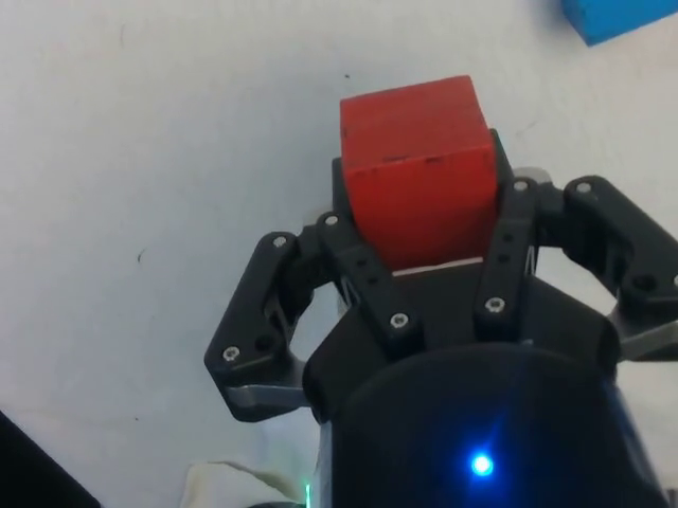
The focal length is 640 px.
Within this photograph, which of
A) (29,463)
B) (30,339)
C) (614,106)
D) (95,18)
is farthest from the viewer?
(29,463)

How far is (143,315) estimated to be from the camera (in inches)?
21.52

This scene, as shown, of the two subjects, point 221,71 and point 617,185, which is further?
point 617,185

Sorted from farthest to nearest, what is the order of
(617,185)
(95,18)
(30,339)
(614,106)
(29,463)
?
(29,463) > (30,339) > (617,185) > (614,106) > (95,18)

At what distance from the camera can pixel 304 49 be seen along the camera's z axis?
15.61 inches

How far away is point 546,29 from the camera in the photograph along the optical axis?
38.8 centimetres

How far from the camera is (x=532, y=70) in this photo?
1.327 feet

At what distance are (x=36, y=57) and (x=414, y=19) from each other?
23.3 centimetres

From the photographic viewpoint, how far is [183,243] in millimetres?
496

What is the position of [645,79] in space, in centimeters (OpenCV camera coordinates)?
(19.1, -11.7, 40.8)

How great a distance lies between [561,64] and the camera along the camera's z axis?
402mm

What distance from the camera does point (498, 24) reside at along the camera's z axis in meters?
0.386

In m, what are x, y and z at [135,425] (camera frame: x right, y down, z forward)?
(-0.206, 0.161, 0.647)

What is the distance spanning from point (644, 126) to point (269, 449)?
0.447 m

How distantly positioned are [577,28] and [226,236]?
0.912 feet

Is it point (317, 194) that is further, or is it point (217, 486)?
point (217, 486)

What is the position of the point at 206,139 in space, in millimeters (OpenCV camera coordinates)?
(-91, -85, 437)

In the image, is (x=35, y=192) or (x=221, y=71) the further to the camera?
(x=35, y=192)

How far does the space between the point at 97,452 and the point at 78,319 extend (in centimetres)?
19.9

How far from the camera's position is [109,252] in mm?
502

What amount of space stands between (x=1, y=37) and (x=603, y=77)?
37.1cm

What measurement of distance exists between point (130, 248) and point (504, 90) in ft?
0.973

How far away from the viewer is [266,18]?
1.263ft
